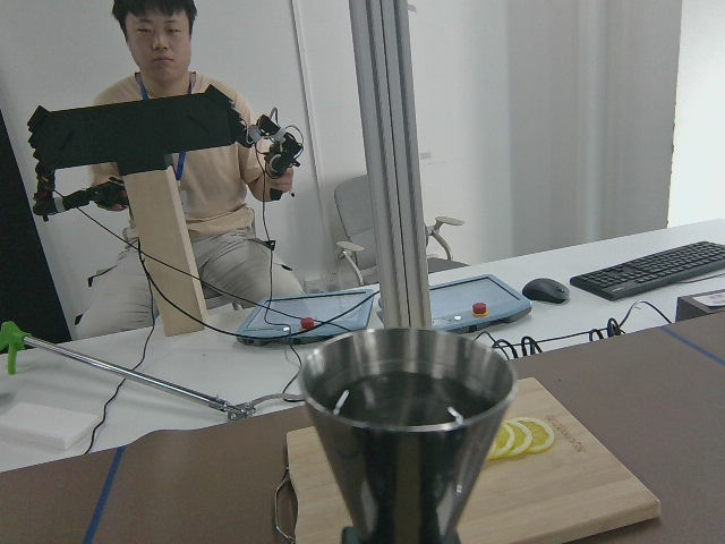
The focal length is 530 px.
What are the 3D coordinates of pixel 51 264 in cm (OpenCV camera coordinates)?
(-139.2, -4.6, 235.1)

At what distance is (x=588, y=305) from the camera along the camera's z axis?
1.16 m

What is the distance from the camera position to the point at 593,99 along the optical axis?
241.6cm

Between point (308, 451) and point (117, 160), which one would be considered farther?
point (117, 160)

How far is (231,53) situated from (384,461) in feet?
8.08

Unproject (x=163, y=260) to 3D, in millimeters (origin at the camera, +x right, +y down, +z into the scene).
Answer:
(-465, -35, 1229)

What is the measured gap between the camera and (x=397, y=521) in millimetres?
181

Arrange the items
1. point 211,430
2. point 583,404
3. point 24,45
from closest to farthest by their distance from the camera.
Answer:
point 583,404 → point 211,430 → point 24,45

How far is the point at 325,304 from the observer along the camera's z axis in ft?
4.15

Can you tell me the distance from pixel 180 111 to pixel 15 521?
840mm

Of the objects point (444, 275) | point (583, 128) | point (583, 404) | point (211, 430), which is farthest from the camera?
point (583, 128)

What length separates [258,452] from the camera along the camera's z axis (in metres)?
0.64

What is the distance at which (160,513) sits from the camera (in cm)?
56.5

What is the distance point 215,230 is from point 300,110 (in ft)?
3.37

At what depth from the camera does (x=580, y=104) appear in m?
2.46

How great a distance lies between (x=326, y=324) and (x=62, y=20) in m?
1.87

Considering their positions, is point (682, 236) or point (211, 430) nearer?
point (211, 430)

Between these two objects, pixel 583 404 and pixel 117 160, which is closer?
pixel 583 404

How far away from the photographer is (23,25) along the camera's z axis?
208.2 centimetres

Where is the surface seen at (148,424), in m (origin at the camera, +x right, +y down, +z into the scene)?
(-0.377, 0.263, 0.926)

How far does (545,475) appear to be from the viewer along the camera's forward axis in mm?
527

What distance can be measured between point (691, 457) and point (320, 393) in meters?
0.51

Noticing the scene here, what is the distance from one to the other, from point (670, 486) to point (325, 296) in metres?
0.91
